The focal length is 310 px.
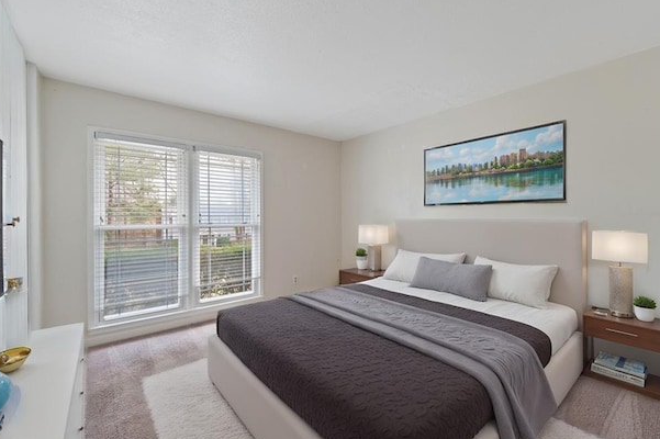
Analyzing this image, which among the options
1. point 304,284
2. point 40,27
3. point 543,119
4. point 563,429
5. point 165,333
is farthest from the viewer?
point 304,284

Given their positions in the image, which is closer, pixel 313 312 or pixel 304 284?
pixel 313 312

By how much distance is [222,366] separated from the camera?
7.21ft

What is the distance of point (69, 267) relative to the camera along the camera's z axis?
119 inches

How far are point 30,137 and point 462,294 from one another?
154 inches

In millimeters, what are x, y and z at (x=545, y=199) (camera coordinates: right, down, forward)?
(2029, -191, 2898)

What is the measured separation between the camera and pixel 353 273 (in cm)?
418

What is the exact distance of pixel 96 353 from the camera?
9.67 feet

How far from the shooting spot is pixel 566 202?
9.12 feet

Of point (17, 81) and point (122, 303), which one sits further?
point (122, 303)

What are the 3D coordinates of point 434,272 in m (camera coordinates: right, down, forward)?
(1.05, 0.53, 3.10)

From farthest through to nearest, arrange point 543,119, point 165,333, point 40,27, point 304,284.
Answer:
point 304,284 → point 165,333 → point 543,119 → point 40,27

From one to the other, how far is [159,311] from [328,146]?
326 centimetres

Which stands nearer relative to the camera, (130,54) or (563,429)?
(563,429)

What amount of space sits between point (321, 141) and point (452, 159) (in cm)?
211

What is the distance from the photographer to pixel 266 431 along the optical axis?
1.66m

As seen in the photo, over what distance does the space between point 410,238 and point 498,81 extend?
1929 mm

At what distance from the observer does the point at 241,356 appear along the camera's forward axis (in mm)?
2075

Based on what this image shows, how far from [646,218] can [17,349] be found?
168 inches

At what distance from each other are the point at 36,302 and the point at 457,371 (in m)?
3.30

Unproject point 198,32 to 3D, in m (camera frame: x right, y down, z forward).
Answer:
(-0.91, -1.29, 2.17)

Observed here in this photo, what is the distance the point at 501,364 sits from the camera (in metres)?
1.57

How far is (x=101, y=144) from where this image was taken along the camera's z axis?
3185mm
